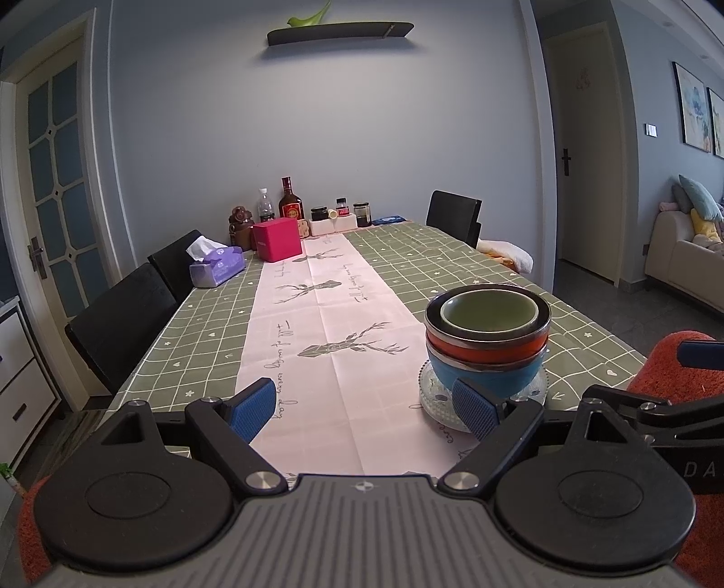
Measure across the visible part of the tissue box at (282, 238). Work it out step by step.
Real size: about 14.7 cm
Opposite edges: (256, 244), (299, 235)
Size in pixels = sqrt((299 - 256)^2 + (244 - 235)^2) = 44 px
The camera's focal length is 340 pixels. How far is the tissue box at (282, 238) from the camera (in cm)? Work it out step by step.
Distance from the camera = focal length * real size / size in pixels = 340 * 14.7 / 44 = 113.6 cm
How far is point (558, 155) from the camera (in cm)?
254.2
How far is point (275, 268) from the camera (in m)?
0.974
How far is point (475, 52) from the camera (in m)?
1.241
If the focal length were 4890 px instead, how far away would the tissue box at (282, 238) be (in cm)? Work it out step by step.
Distance from the camera = focal length * real size / size in pixels = 4890 * 14.7 / 44 = 1633.7 cm
